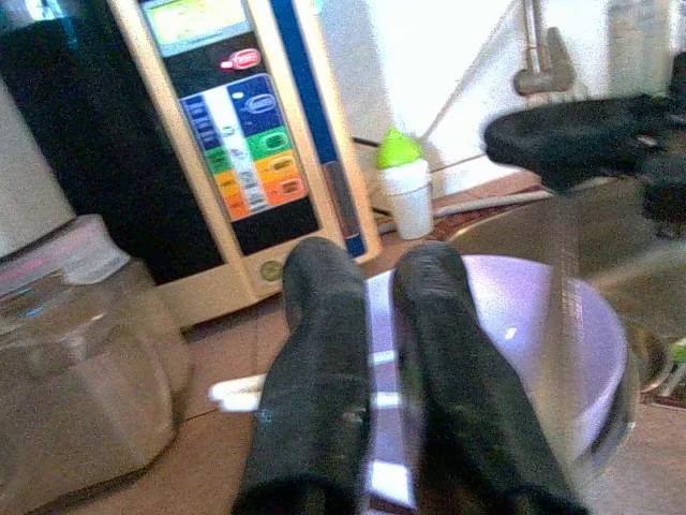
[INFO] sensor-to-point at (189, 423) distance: 29 cm
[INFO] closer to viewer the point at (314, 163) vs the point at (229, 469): the point at (229, 469)
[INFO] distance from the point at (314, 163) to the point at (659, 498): 29 cm
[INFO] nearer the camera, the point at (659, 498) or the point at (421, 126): the point at (659, 498)
